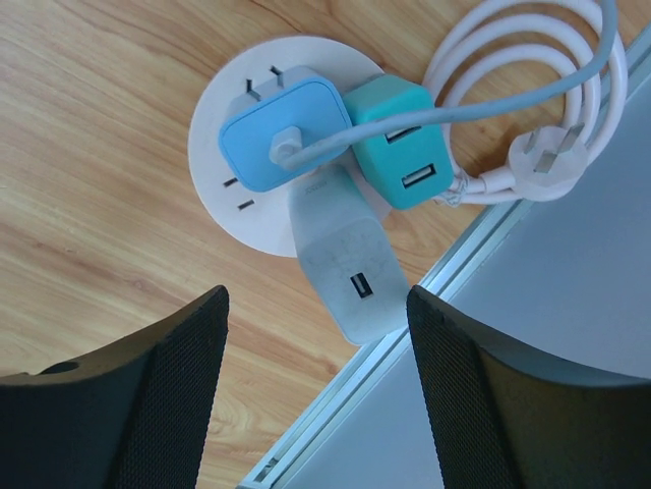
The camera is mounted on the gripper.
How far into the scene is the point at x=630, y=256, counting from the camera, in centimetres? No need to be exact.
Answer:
21 centimetres
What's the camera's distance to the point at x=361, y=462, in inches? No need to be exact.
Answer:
13 inches
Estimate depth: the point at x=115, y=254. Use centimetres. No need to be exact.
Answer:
22 centimetres
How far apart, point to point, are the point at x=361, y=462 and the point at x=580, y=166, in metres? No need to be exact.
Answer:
0.27 metres
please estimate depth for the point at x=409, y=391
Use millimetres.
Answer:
308 millimetres
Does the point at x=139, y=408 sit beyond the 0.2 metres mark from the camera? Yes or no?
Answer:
No
